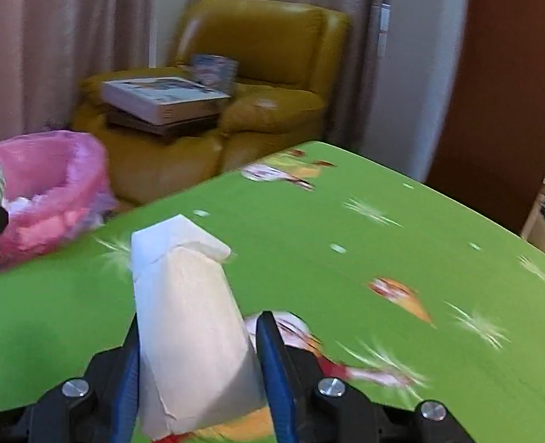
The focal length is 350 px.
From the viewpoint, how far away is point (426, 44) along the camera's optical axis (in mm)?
1234

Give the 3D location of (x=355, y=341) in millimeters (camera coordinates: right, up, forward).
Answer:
(65, -88, 247)

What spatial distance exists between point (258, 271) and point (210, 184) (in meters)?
0.165

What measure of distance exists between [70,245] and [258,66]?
137.3cm

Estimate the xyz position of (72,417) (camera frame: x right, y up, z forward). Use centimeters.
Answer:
(-4.1, -4.3, 5.7)

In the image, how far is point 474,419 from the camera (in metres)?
0.194

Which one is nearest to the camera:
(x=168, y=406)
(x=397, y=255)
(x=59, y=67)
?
(x=168, y=406)

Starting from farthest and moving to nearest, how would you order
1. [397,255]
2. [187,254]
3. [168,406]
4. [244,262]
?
[397,255] → [244,262] → [187,254] → [168,406]

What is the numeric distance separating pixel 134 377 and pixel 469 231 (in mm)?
464

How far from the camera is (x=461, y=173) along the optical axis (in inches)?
26.24

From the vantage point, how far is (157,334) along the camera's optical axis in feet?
0.303

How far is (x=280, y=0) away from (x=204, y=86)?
29.46 inches

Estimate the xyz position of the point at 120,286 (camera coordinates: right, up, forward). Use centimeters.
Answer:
(-12.0, -5.2, 25.7)

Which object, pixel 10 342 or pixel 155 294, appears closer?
pixel 155 294

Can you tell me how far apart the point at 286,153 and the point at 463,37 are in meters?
0.455

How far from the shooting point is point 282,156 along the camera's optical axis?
527 millimetres

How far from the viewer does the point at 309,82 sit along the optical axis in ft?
4.688

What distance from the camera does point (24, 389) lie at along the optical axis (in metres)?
0.161

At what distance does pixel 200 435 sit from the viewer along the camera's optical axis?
0.169 m

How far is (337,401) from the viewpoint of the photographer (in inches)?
2.82

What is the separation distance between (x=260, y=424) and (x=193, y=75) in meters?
1.445

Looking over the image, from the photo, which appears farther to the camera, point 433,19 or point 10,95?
point 433,19

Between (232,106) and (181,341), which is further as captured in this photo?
(232,106)
